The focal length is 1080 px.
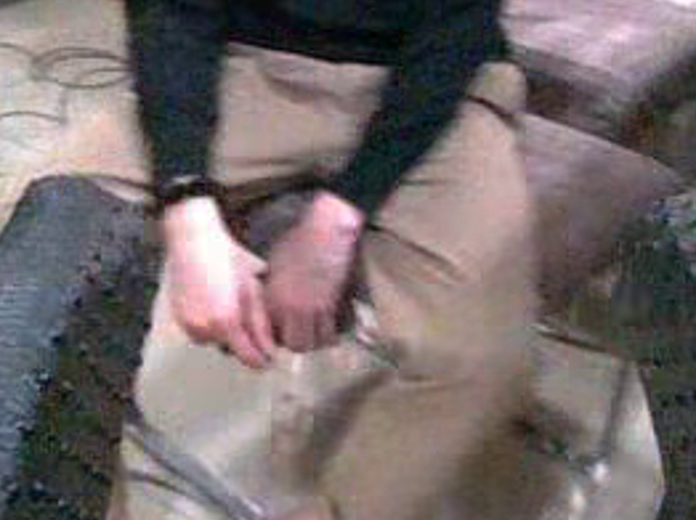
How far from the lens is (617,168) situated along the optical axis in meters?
1.068

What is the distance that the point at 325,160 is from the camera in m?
0.942

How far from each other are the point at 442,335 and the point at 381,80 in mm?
248

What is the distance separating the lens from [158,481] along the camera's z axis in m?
1.208

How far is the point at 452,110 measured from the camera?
0.919 m

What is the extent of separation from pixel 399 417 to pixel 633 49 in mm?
703

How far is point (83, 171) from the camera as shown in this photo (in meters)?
0.863

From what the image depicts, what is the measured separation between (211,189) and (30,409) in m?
0.808

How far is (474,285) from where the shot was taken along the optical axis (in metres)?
0.824

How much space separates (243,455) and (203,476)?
6.9cm

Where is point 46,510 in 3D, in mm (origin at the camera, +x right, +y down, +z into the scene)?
(-19, 16, 70)

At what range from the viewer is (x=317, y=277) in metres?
0.912

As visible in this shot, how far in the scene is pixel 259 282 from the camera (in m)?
0.935

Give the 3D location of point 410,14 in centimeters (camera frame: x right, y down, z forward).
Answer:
(5.5, -21.8, 93.7)

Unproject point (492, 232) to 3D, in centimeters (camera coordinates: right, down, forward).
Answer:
(11.4, -2.4, 85.6)

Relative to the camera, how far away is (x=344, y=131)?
943 mm

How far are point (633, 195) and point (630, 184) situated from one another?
1.1cm

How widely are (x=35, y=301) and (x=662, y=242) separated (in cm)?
5.5
